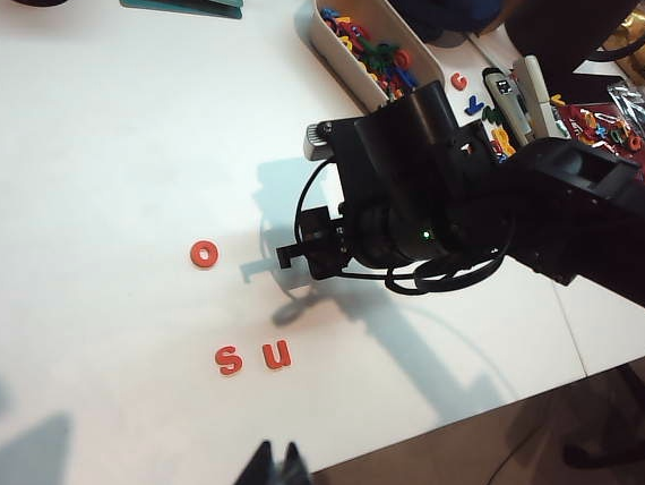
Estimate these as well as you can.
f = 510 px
In this picture, how far from the camera is the surface at <605, 243> in inches? A rough figure will do. -> The estimated depth of the surface at <605, 243> from the camera is 10 inches.
Measure the surface at <364, 126> to the surface at <303, 54>, straight line. Answer in inches. A rough figure will do. -> The distance from the surface at <364, 126> to the surface at <303, 54> is 13 inches.
Measure the surface at <217, 134> to the surface at <605, 243>, straight line. Answer in inches. A rough figure will do. -> Between the surface at <217, 134> and the surface at <605, 243>, the distance is 15 inches.
